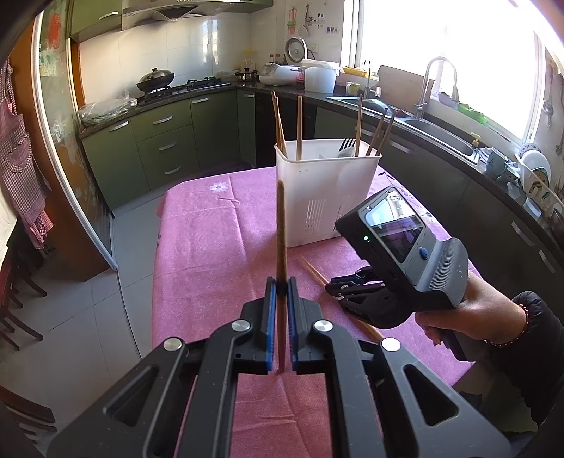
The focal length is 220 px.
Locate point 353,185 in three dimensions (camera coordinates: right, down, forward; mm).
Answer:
(103, -63, 289)

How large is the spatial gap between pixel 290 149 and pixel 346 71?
1468 mm

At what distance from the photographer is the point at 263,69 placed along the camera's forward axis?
4.093 feet

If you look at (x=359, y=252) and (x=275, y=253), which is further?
(x=275, y=253)

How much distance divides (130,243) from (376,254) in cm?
158.4

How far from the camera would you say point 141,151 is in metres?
1.299

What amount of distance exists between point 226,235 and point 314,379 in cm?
26.7

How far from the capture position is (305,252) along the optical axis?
346 millimetres

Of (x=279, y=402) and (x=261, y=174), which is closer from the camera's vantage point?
(x=279, y=402)

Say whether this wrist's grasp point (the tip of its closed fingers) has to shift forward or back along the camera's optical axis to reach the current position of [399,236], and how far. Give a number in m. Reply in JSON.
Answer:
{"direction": "forward", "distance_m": 0.031}

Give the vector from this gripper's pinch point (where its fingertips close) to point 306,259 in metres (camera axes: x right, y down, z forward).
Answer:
(0.042, 0.009, 0.207)

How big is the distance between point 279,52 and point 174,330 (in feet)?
6.871

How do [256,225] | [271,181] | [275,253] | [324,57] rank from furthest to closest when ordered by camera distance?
1. [324,57]
2. [271,181]
3. [256,225]
4. [275,253]

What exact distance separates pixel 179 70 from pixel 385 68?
174.8 cm

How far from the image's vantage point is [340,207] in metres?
0.315

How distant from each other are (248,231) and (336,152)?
0.198m

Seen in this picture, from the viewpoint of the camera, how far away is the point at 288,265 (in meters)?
0.327

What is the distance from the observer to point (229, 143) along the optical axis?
176.4 centimetres

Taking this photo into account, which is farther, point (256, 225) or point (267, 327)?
point (256, 225)

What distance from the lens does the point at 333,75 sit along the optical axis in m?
1.064

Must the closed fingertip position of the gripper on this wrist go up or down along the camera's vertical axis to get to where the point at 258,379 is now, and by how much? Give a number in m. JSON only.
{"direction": "down", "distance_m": 0.137}

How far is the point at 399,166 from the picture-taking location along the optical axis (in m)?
0.773

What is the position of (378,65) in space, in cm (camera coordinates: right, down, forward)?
(72.0, -120.9, 112.0)

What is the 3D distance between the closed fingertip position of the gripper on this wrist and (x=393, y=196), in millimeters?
143

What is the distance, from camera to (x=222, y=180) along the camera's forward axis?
49.5 centimetres

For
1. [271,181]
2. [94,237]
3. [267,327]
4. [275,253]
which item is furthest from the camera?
[94,237]

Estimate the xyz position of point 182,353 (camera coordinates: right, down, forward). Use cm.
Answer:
(-3.4, 4.3, 6.1)
